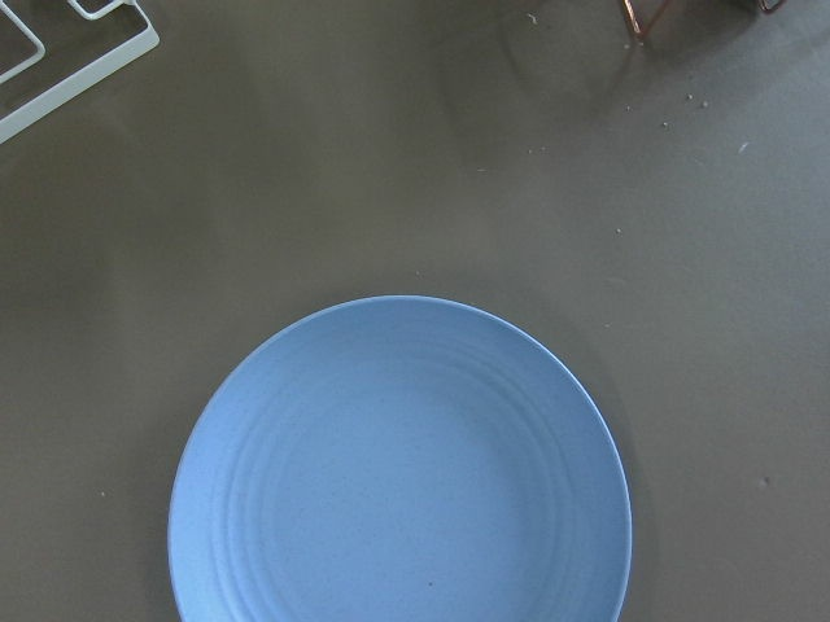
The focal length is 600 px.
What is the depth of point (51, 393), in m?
0.32
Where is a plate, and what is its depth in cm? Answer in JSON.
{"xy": [402, 463], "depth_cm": 32.4}
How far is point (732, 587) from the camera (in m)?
0.32
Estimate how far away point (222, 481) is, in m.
0.31
